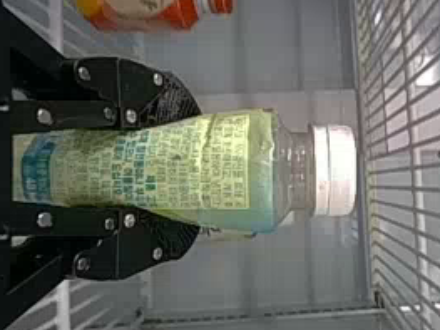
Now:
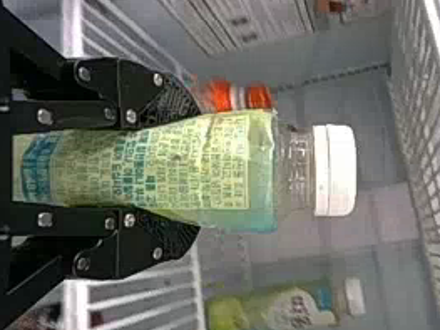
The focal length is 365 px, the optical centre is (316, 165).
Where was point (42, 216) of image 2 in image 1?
on the gripper
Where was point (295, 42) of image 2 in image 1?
out of view
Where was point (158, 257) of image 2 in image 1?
on the gripper
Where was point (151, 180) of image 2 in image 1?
moved
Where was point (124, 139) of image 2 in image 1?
moved
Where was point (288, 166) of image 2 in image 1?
moved
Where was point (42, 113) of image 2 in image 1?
on the gripper
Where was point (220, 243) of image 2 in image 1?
hidden
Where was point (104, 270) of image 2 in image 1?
on the gripper
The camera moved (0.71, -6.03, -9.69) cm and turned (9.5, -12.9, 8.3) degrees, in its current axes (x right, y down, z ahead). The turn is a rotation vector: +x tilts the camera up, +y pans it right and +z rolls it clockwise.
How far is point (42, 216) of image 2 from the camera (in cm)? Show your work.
In image 1: it moves with the camera, so can't triangulate
Depth ~ 9.7 cm
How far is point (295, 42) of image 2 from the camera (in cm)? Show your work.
In image 1: out of view, so can't triangulate
Depth ~ 48.3 cm
